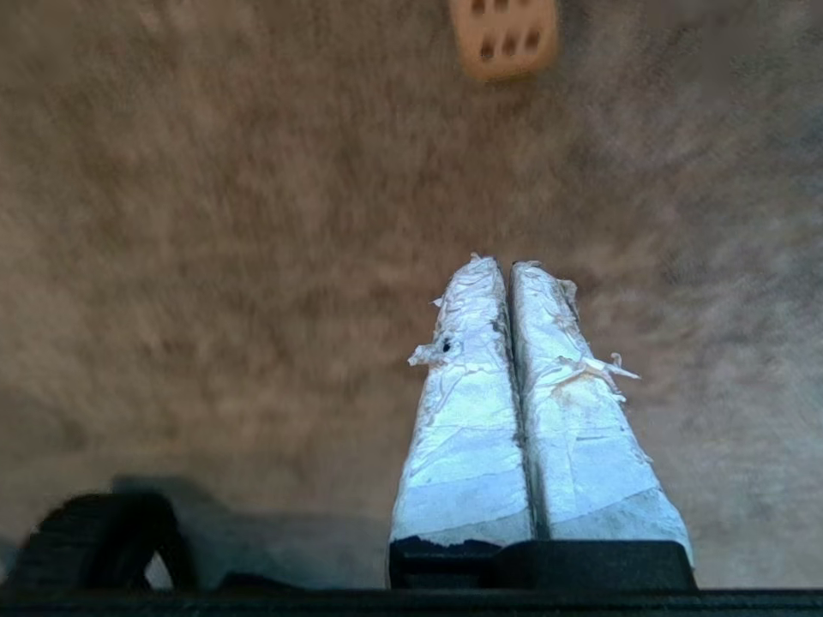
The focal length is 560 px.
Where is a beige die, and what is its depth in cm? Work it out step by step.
Pixel: (504, 33)
Edges: (456, 40), (557, 40)
Span in the image = 557 - 456 = 101 px
Physical span ~ 5.1 cm
Distance from the camera = focal length * physical span / span in the image = 560 * 5.1 / 101 = 28.3 cm
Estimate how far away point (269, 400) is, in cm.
43.6
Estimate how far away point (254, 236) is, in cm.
38.0
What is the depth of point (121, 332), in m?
0.415
